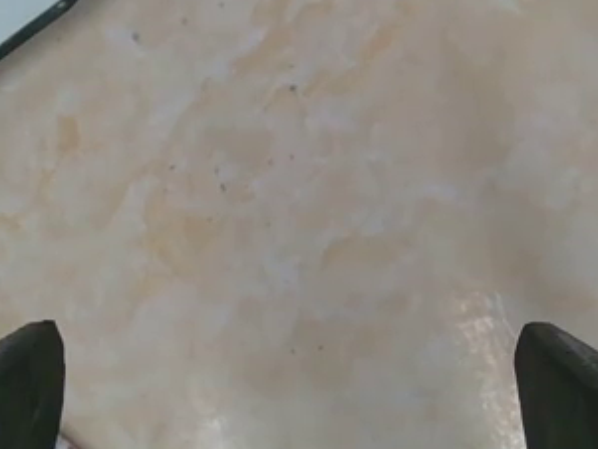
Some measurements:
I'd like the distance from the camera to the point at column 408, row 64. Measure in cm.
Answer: 34.3 cm.
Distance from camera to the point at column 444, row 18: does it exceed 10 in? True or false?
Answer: True.
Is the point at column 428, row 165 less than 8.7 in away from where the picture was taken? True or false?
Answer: False.
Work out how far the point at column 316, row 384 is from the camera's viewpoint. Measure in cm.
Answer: 35.6 cm.
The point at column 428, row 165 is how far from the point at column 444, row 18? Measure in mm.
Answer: 58 mm.
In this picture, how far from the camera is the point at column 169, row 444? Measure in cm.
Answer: 38.3 cm.
